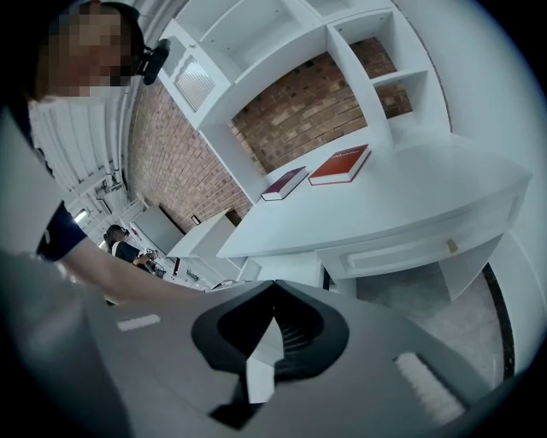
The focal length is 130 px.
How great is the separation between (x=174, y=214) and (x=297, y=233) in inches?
87.73

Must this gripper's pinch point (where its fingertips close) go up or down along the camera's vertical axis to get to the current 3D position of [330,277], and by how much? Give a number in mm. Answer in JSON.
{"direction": "down", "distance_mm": 136}

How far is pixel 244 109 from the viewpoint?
64.7 centimetres

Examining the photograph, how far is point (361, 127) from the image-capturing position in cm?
53.5

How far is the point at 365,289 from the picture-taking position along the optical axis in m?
0.689

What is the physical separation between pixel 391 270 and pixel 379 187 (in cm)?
20.0

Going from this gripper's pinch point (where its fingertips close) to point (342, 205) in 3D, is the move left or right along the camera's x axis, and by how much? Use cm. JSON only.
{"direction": "right", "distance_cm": 16.8}

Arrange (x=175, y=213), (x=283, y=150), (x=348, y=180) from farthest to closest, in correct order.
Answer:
(x=175, y=213)
(x=283, y=150)
(x=348, y=180)

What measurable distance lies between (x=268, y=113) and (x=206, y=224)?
116.5cm

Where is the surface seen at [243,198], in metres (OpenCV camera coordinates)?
(-0.295, -0.145, 1.125)

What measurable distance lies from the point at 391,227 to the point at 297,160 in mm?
635

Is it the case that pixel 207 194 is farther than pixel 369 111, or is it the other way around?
pixel 207 194

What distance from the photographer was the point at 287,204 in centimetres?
48.2

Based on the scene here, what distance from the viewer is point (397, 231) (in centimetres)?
17.1

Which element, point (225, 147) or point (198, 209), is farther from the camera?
point (198, 209)

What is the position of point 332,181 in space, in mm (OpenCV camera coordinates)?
(186, -110, 400)

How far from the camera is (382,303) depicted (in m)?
0.567

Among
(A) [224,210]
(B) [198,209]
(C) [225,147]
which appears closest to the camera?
(C) [225,147]

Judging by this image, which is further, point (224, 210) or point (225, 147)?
point (224, 210)

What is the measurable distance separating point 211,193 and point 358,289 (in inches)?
58.46

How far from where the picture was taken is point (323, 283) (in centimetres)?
32.0

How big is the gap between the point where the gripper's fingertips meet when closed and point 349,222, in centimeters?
21.0

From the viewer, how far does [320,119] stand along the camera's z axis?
1.918 ft

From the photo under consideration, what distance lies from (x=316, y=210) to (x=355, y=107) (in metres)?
0.630

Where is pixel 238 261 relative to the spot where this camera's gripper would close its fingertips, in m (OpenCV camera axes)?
(-0.158, 0.146, 0.421)

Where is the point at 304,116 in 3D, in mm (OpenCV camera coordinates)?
(155, -539, 601)

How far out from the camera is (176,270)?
4.369 ft
